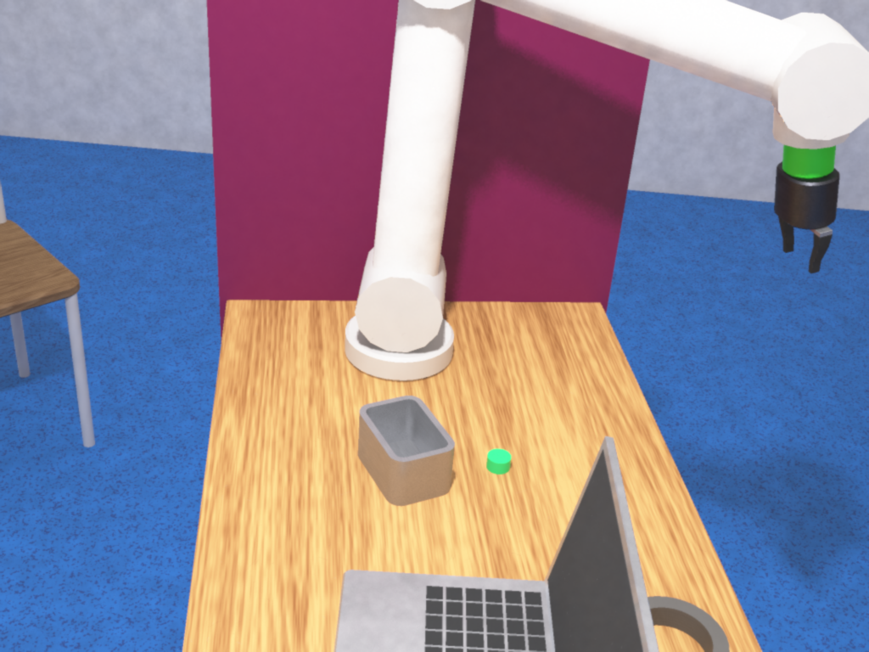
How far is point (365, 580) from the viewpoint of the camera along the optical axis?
40.95 inches

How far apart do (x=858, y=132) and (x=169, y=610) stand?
10.338 feet

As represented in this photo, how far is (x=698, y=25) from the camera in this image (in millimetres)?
1135

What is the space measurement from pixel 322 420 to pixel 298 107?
0.40 m

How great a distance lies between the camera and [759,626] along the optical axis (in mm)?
2298

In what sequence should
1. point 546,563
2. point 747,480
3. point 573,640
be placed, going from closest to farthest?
point 573,640 → point 546,563 → point 747,480

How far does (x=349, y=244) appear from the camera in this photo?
1477mm

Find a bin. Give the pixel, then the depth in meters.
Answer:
(406, 440), 1.250 meters

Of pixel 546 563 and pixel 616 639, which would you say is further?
pixel 546 563

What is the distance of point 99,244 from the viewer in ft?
11.75

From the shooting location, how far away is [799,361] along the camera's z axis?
127.50 inches

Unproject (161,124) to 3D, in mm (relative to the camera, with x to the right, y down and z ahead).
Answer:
(-1081, -798, 4251)

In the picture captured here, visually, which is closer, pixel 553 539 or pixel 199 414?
pixel 553 539

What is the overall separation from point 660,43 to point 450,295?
0.52 m

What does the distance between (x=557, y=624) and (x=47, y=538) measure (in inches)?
67.60

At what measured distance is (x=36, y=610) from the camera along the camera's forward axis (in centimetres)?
220.0

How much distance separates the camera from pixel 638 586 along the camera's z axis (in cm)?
80.5

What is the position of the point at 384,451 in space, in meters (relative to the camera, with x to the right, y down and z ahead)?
(-0.054, 0.133, 1.141)
